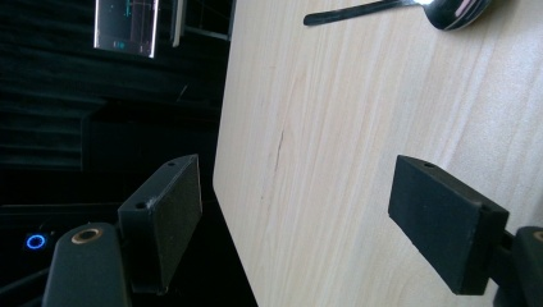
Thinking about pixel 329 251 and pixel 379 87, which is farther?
pixel 329 251

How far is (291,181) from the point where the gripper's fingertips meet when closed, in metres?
0.155

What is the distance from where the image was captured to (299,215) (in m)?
0.248

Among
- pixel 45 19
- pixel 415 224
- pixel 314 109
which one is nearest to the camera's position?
pixel 415 224

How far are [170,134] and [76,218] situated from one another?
0.592m

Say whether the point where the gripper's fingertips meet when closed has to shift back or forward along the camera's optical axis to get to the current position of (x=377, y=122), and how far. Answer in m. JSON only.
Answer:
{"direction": "forward", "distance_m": 0.053}

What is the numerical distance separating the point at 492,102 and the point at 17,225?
160.5 centimetres

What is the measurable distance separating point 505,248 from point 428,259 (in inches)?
0.82

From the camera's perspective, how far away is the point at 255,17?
0.416 meters

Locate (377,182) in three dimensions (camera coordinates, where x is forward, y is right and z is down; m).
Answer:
(0.163, 0.062, 0.017)

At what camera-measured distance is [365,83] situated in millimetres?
178

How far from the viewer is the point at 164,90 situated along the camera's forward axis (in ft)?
6.934

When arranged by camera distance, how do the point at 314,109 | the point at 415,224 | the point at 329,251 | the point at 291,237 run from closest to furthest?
the point at 415,224
the point at 329,251
the point at 314,109
the point at 291,237

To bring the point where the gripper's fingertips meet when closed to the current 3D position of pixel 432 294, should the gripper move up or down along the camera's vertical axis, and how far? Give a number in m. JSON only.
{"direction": "down", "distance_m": 0.057}

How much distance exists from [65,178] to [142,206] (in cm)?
156.2

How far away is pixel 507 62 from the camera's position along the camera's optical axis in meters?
0.104

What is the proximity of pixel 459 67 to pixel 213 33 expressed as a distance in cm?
211.9

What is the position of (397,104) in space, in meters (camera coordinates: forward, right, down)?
(0.153, 0.069, -0.027)

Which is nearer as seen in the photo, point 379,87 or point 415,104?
point 415,104

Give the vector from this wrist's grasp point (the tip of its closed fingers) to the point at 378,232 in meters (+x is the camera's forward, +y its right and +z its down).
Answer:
(0.046, 0.052, 0.038)

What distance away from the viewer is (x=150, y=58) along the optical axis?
6.687 feet

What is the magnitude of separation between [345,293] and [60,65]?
92.33 inches

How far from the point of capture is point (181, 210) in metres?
0.084

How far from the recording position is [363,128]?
0.178 metres

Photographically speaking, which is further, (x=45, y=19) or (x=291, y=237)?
(x=45, y=19)

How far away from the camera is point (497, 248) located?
0.064 m

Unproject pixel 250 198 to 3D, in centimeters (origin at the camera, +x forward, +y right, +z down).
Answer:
(37.9, -2.9, 6.1)
